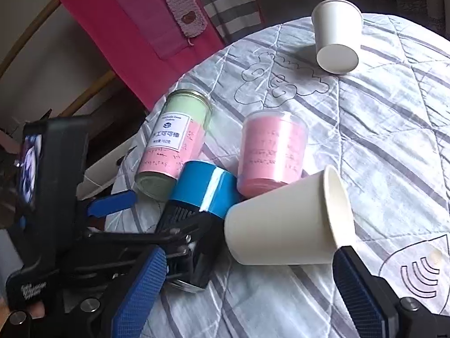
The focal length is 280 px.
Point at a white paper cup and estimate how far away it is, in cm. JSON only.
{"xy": [298, 223], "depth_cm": 18.0}
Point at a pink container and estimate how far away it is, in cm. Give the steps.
Location: (274, 140)
Opposite edges: (240, 151), (302, 158)
Span in the image = sqrt((302 - 240)**2 + (158 - 151)**2) = 62 px
Actual span ~ 5.8 cm
Distance = focal length * actual span / span in the image = 280 * 5.8 / 62 = 26.2 cm
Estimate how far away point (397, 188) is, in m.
0.219
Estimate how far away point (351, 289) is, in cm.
9.7
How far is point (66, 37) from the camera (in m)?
1.139
